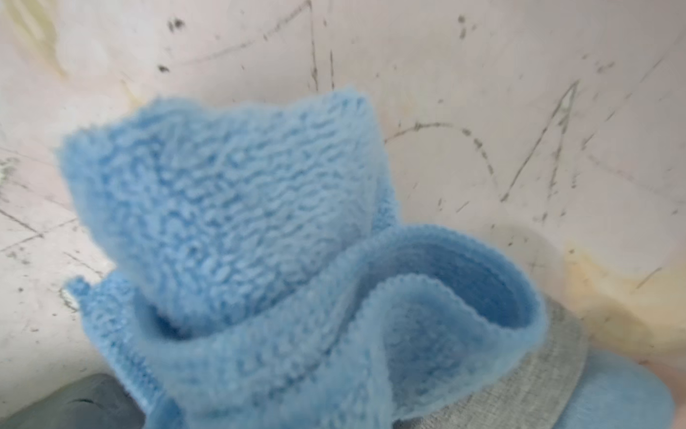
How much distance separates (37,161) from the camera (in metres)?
0.110

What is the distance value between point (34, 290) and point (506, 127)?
200 millimetres

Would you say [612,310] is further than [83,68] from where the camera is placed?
Yes

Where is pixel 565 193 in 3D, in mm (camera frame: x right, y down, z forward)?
(101, -8, 159)

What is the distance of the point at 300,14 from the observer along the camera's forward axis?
0.119m

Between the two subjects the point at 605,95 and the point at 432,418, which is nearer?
the point at 432,418

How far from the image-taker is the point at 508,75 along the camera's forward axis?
141mm

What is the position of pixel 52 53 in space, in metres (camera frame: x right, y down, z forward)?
(-0.096, -0.049, 0.105)

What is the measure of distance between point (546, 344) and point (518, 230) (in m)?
0.048

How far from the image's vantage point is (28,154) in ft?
0.358

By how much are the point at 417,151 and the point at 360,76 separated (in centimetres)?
3.6

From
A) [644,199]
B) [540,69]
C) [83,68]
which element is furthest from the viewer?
[644,199]

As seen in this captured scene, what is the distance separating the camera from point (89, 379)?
12.8 centimetres

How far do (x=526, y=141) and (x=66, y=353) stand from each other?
21.2cm

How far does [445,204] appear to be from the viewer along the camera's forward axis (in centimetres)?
14.7

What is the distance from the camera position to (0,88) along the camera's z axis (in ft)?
0.340

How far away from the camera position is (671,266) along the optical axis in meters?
0.183

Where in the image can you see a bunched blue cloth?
(263, 280)
